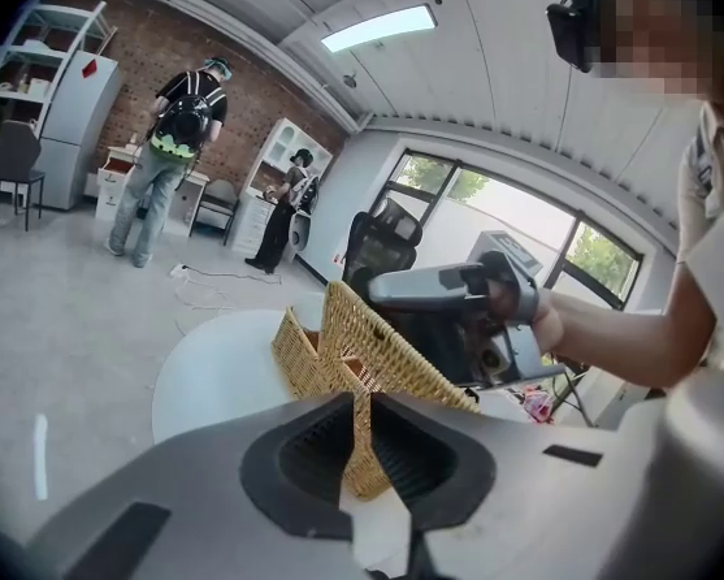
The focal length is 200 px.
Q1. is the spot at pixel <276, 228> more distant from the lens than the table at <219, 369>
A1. Yes

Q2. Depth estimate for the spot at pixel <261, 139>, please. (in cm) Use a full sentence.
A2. The range from the camera to the spot at pixel <261, 139> is 222 cm.

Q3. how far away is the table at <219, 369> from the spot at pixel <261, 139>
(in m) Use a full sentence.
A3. The direct distance between the spot at pixel <261, 139> and the table at <219, 369> works out to 3.23 m.

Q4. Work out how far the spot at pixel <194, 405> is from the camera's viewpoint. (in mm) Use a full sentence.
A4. Along the camera's viewing axis, the spot at pixel <194, 405> is 174 mm out.

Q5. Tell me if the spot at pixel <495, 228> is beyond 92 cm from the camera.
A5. Yes

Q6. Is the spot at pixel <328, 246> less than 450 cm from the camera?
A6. Yes

